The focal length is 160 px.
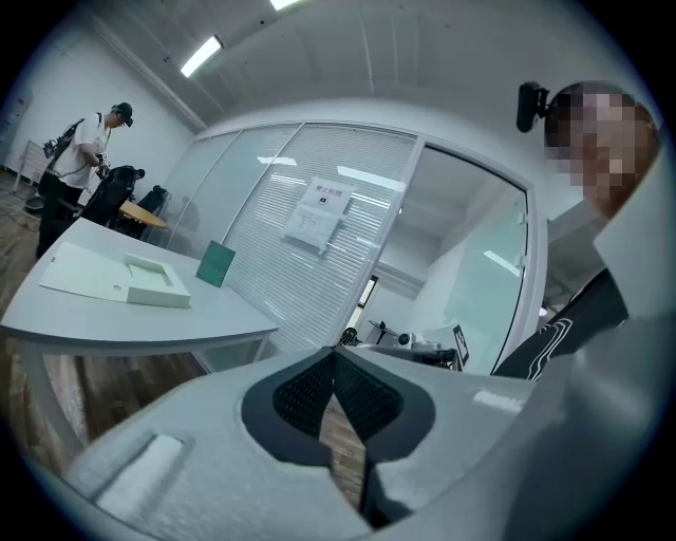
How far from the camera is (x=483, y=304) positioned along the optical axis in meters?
1.07

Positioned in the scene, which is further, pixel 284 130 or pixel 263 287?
pixel 284 130

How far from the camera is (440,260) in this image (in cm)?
285.1

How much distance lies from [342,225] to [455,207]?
2.76 meters

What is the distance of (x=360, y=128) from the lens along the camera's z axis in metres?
1.06

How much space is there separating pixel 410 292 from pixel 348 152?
319.1 centimetres

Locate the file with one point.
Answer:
(131, 278)

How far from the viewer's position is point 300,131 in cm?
120.8

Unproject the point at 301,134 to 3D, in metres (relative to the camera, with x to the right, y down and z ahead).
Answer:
(-0.319, -1.228, 1.190)

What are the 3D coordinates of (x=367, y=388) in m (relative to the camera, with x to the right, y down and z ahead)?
(0.016, 0.061, 0.070)

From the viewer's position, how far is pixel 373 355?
8.9 centimetres

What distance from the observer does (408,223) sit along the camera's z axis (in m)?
3.43

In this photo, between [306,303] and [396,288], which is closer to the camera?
[306,303]

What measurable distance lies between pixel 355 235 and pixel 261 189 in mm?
865

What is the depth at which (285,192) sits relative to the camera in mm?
1053

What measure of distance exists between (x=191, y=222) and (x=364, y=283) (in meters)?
1.86

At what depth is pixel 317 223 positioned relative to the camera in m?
0.93
